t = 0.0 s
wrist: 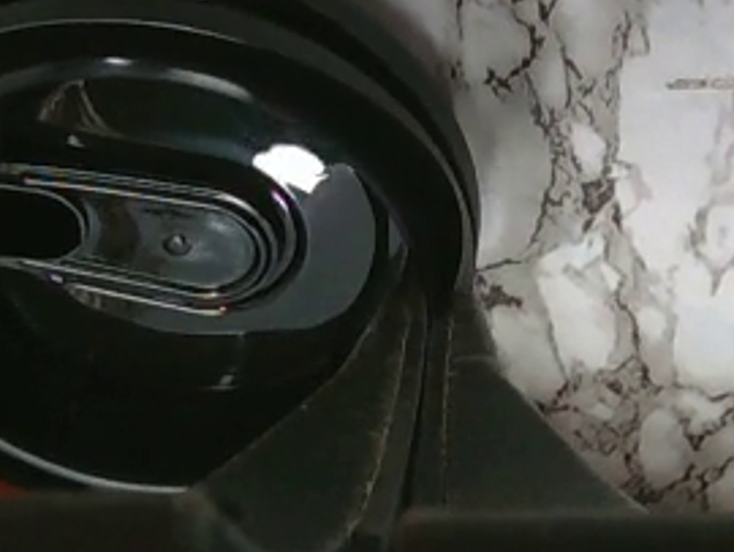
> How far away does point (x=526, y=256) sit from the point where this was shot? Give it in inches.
7.4 inches
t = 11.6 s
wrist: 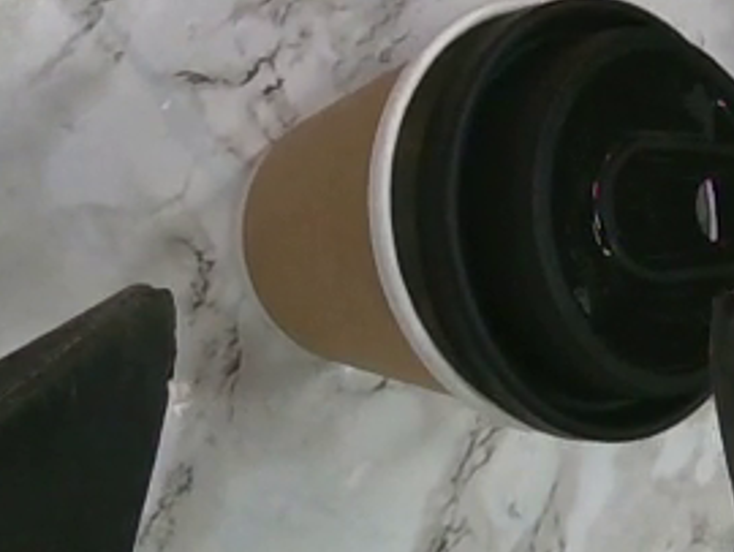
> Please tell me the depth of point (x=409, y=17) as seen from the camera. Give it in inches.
12.1 inches
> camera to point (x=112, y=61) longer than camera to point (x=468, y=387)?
yes
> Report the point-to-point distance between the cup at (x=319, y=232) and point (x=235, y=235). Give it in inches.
2.5 inches
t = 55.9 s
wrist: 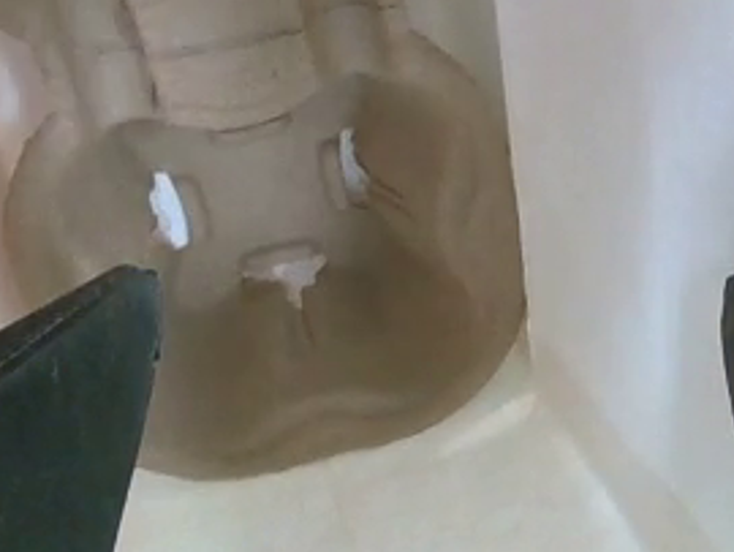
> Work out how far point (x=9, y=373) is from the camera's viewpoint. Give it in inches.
4.5 inches
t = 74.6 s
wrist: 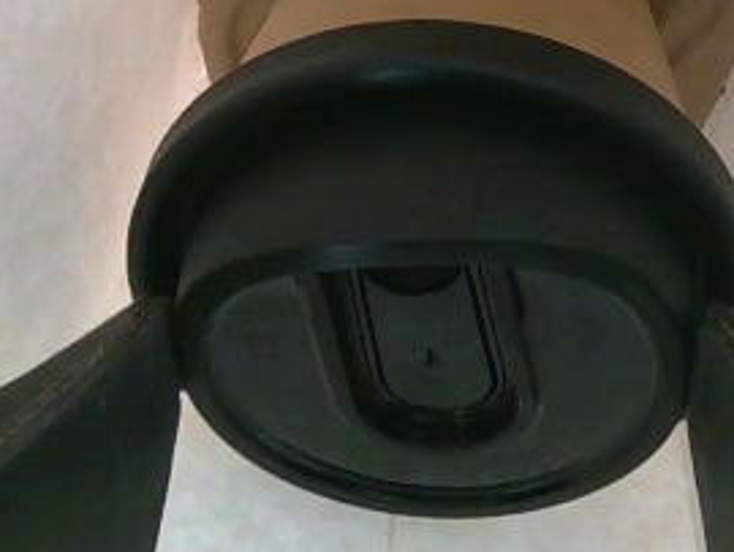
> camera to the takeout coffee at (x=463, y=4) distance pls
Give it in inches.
5.2 inches
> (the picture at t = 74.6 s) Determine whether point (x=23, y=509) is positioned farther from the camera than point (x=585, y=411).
no
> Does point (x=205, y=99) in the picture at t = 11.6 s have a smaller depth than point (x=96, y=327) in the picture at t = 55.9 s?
no
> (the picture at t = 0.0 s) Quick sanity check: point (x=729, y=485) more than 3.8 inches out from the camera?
yes
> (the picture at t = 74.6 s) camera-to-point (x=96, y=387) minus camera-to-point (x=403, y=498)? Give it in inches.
-1.6 inches
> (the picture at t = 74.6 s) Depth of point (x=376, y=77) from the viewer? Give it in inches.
4.8 inches
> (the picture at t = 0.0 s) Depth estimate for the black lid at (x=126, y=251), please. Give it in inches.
6.6 inches
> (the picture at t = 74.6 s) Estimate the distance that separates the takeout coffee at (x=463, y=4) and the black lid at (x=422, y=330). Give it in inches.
1.6 inches
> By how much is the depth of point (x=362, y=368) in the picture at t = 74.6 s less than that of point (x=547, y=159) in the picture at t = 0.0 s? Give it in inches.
1.2 inches
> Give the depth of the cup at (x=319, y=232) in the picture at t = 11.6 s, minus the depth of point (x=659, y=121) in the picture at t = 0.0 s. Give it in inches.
2.3 inches
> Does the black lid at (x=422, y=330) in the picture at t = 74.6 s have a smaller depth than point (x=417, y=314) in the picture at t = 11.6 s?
yes
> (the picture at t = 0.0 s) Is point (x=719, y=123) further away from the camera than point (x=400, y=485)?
yes
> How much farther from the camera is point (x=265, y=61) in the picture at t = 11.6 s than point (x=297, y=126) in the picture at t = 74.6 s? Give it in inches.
6.1 inches
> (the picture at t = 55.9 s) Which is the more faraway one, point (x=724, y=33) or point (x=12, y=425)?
point (x=724, y=33)
